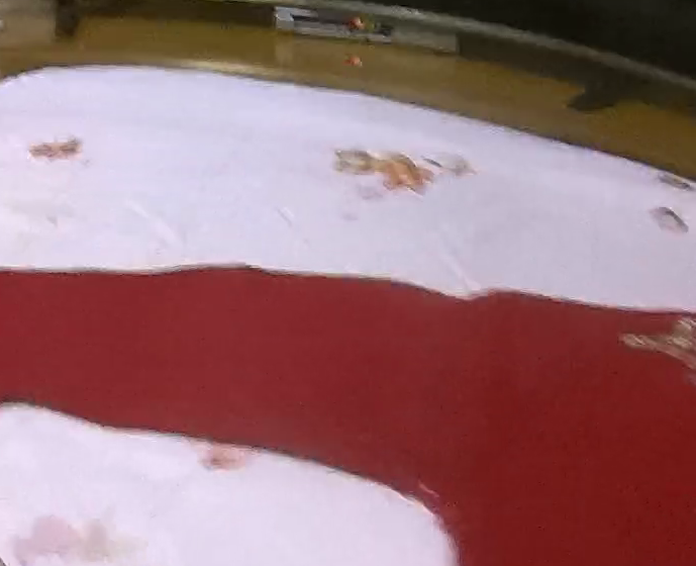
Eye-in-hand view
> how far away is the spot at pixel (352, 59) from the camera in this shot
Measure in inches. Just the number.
43
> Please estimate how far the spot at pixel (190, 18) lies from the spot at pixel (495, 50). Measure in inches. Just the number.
20
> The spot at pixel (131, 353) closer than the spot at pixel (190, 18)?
yes
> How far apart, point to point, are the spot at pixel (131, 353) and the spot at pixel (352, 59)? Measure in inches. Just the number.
33
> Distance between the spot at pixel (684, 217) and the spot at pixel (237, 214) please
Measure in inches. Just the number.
15
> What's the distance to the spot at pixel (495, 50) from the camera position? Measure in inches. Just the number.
44
